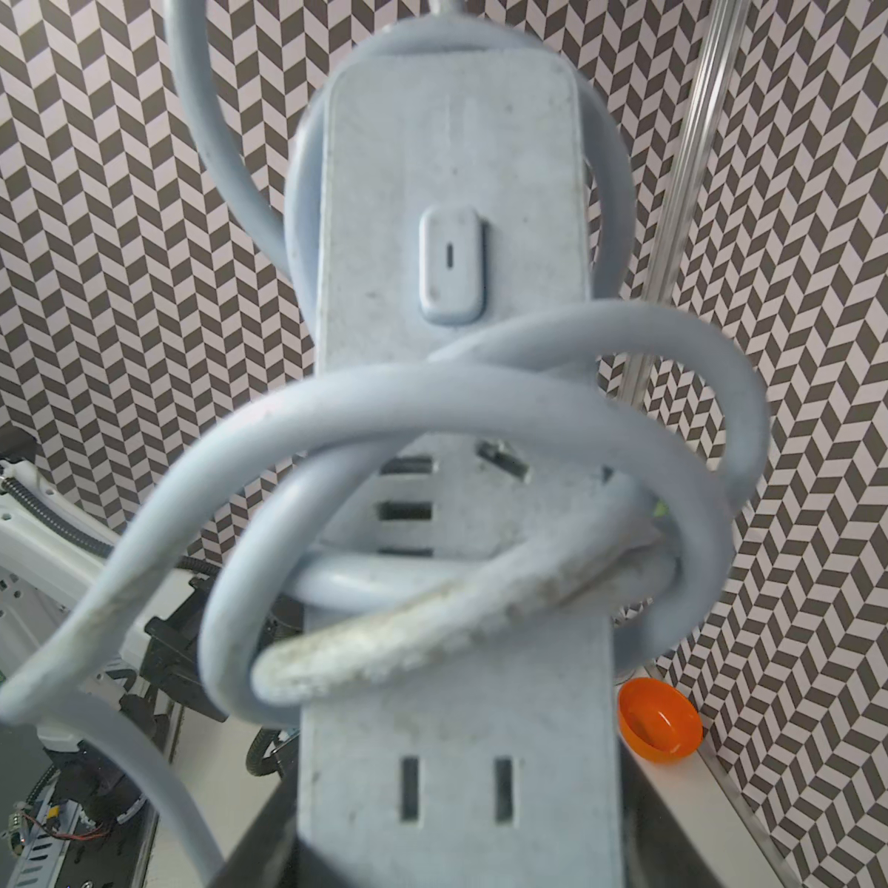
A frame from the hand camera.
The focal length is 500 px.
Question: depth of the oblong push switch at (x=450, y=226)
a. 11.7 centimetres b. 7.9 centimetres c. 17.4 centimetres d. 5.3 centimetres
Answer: b

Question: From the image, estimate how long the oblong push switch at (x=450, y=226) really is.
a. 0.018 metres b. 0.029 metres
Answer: a

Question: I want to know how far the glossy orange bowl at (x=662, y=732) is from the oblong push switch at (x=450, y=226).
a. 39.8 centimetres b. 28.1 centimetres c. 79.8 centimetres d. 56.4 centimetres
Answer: c

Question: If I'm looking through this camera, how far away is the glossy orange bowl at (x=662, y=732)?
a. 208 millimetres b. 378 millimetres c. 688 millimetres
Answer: c

